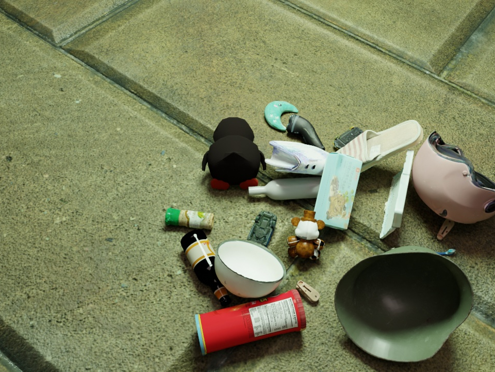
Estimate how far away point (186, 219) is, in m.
1.09
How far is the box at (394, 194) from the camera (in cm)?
114.9
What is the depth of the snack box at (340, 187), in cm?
112.9
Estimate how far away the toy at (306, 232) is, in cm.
107.9
